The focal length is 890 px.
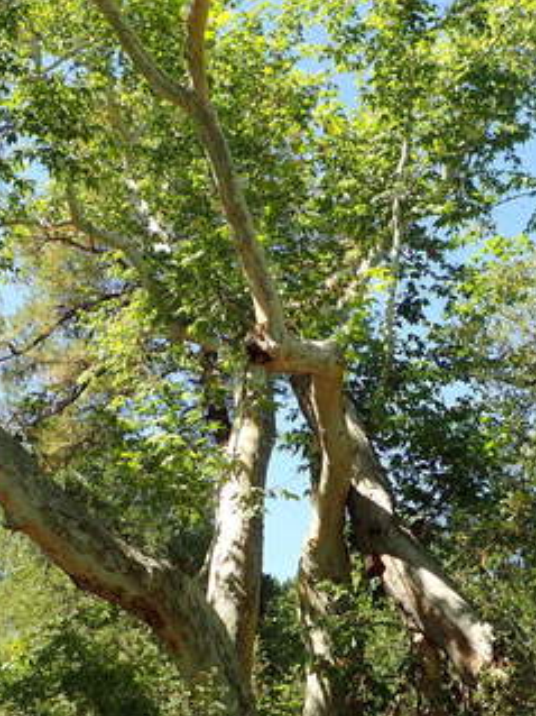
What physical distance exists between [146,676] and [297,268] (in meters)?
4.99

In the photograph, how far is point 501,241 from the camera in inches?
357

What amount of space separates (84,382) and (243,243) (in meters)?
6.30

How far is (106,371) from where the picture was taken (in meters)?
11.1

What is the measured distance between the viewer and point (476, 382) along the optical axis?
9.43 metres

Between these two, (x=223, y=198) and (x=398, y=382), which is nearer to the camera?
(x=223, y=198)

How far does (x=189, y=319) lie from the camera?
9.89m

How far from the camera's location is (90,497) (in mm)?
13804

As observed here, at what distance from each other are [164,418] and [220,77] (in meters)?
4.68

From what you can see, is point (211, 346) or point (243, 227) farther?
point (211, 346)

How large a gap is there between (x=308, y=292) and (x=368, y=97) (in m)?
2.67

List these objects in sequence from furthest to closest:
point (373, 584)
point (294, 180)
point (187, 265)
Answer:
point (294, 180) → point (187, 265) → point (373, 584)

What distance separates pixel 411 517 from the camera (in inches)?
358

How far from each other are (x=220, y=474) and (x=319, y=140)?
4.82m

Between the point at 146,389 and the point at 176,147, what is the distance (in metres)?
3.31

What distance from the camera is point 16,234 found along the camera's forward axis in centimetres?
1073

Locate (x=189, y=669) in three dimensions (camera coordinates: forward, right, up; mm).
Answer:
(6767, -583, -2299)

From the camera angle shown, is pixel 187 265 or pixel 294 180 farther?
pixel 294 180

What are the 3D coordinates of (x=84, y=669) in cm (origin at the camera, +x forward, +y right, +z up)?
(626, -126, -213)

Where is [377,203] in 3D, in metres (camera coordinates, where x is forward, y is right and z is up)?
(10.16, 1.27, 1.79)

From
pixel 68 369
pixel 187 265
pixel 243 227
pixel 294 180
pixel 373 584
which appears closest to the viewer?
pixel 243 227

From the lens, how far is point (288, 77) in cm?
1124

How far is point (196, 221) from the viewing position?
9.66 metres
